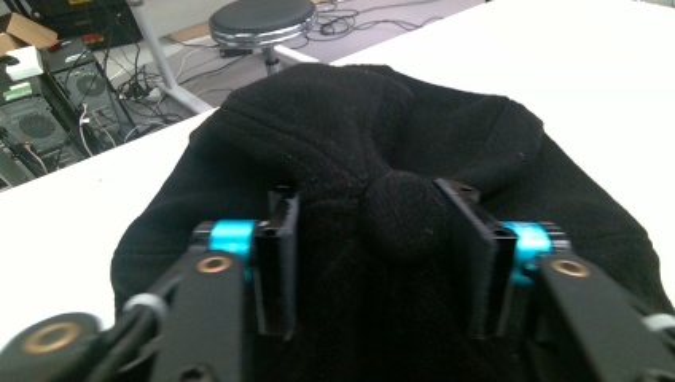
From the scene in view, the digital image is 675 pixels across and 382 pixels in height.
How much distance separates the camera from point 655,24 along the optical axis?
0.40m

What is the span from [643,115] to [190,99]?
1542mm

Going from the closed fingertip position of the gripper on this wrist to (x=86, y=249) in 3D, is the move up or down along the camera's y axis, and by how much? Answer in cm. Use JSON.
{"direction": "down", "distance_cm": 3.0}

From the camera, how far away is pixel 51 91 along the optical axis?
1117 millimetres

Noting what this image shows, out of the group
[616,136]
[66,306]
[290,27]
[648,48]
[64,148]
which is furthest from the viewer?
[64,148]

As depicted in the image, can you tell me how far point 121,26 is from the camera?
2054 mm

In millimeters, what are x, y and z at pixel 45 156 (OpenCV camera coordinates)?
(-954, -112, 1118)

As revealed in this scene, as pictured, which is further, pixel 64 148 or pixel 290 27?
pixel 64 148

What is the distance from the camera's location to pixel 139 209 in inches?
9.70

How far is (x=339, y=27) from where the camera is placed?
2.13m

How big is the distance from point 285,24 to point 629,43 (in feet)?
2.56

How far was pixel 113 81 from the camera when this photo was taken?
1756 mm

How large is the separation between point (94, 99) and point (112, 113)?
0.07 meters

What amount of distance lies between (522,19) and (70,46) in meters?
1.59

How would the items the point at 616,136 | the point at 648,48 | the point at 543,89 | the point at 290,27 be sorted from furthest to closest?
the point at 290,27, the point at 648,48, the point at 543,89, the point at 616,136

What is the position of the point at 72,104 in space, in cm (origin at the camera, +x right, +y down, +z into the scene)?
(-94.9, -31.1, 122.6)

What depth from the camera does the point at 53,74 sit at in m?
1.18

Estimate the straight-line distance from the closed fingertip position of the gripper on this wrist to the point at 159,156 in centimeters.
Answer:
24.3

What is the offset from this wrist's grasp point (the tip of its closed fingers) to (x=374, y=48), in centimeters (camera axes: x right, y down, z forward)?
(3.5, -17.9, 30.1)

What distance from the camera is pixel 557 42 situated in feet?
1.28

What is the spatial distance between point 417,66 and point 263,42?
2.254ft

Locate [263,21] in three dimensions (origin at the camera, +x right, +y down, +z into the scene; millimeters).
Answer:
(-204, -465, 943)

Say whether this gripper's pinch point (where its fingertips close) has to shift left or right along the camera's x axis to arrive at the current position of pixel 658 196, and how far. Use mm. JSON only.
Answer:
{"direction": "right", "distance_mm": 197}

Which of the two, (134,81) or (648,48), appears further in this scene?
(134,81)

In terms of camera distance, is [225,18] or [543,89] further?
[225,18]

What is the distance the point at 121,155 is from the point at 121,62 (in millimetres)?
2005

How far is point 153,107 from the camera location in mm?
1556
